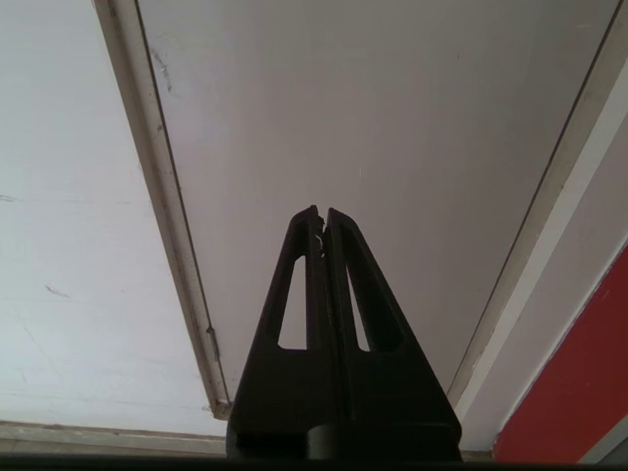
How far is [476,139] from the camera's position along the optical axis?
1.830ft

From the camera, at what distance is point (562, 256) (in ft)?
2.072

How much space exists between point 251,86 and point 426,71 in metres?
0.210

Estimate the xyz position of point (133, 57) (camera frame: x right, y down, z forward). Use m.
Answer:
(-0.219, -0.216, 0.495)

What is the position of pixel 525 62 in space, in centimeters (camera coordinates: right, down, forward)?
(24.1, -19.8, 49.7)

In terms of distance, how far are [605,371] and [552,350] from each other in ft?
0.431

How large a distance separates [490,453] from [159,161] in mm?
999

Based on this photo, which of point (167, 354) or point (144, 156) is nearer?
point (144, 156)

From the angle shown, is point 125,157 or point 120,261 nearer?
point 125,157

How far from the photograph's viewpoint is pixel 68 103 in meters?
0.500

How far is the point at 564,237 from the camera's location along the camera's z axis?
1.999 feet

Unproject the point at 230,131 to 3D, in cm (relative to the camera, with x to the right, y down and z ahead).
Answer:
(-11.2, -13.9, 55.5)

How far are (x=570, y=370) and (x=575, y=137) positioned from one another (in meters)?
0.394

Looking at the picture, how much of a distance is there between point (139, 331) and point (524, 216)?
0.696 m

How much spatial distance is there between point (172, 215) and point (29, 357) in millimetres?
542

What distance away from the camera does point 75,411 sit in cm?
101.7

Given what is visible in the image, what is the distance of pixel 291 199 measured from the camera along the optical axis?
622mm

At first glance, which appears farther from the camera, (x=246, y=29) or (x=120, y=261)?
(x=120, y=261)

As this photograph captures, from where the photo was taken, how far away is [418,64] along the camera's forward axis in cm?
49.9

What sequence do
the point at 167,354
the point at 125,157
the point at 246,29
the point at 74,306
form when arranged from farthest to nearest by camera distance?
the point at 167,354, the point at 74,306, the point at 125,157, the point at 246,29

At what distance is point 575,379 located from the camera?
0.699 meters

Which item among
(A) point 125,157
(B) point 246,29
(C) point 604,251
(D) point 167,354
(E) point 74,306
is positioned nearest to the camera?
(B) point 246,29

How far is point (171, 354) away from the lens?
83.4cm
